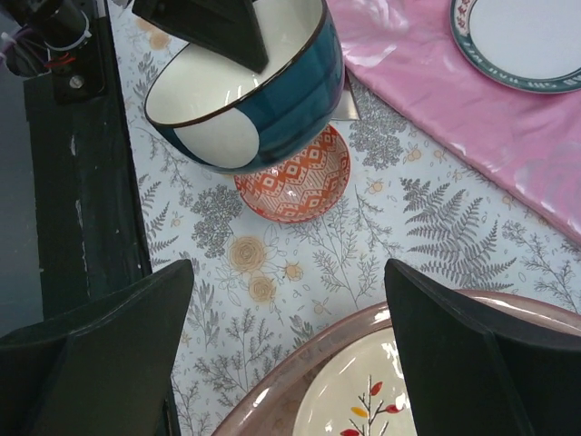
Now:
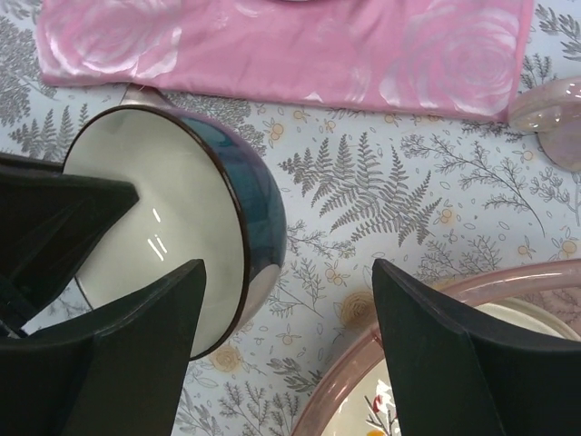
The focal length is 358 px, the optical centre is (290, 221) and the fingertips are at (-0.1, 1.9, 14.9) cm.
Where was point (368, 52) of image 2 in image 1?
[521, 142]
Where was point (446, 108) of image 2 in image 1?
[560, 217]
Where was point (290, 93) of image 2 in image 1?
[444, 134]
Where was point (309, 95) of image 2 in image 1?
[457, 144]
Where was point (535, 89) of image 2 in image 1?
out of view
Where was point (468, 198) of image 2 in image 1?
[536, 299]
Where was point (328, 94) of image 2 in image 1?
[472, 152]
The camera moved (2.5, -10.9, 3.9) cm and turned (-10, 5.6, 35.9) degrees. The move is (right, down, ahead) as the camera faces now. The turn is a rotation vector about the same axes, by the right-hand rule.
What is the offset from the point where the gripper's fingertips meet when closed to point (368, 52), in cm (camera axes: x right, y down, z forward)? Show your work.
In image 1: (521, 142)
Lens distortion: small
With the camera's turn undone = (521, 142) rotated by (10, -5.6, -35.9) degrees = (383, -35)
Disparity in y = -35 - 52 = -87 px
Pixels from centre = -35 - 221 = -256 px
Depth = (focal length · move down - pixels from centre · move ahead) / disparity = (358 · (-10.9) - (-256) · 3.9) / (-87) = (-3902.2 - (-998.4)) / (-87) = -2903.8 / (-87) = 33.4 cm
Right of the camera ≈ 7.3 cm
Down from the camera ≈ -15.9 cm
From the fingertips = (right, down, depth) - fingertips = (7.3, -15.9, 33.4) - (-0.1, 1.9, 14.9) = (7.4, -17.8, 18.5) cm
If I closed now, would that point be between the fingertips? no
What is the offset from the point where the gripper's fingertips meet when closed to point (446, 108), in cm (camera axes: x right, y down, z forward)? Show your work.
In image 1: (560, 217)
Lens distortion: small
With the camera's turn undone = (560, 217) rotated by (10, -5.6, -35.9) degrees = (453, 12)
Disparity in y = 12 - 108 = -96 px
Pixels from centre = 12 - 221 = -209 px
Depth = (focal length · move down - pixels from centre · move ahead) / disparity = (358 · (-10.9) - (-209) · 3.9) / (-96) = (-3902.2 - (-815.1)) / (-96) = -3087.1 / (-96) = 32.2 cm
Right of the camera ≈ 14.1 cm
Down from the camera ≈ -10.3 cm
From the fingertips = (right, down, depth) - fingertips = (14.1, -10.3, 32.2) - (-0.1, 1.9, 14.9) = (14.2, -12.2, 17.3) cm
If I closed now, would that point be between the fingertips? no
